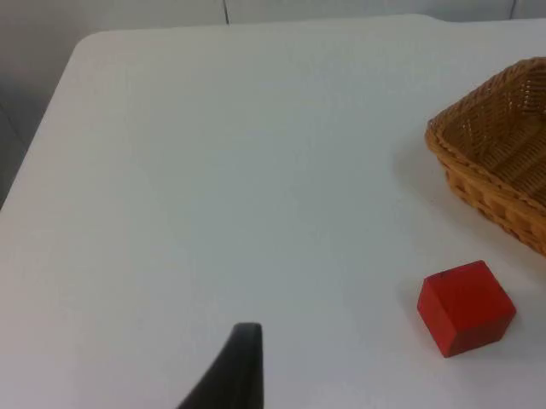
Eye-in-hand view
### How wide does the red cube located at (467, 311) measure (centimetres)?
My estimate is 6.5 cm.

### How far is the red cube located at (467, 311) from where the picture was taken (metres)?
That's 0.382 m.

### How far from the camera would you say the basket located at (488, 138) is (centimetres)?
Maybe 53.8 cm.

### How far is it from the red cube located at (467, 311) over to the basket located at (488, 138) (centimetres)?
approx 22.9 cm

